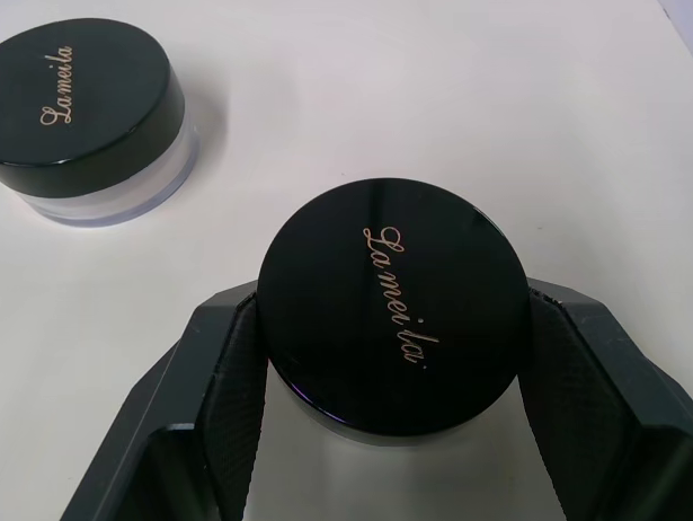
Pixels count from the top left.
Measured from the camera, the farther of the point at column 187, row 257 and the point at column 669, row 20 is the point at column 669, row 20.
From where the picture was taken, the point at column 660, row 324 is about 0.111 metres away.
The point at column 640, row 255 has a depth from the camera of 0.120 metres.
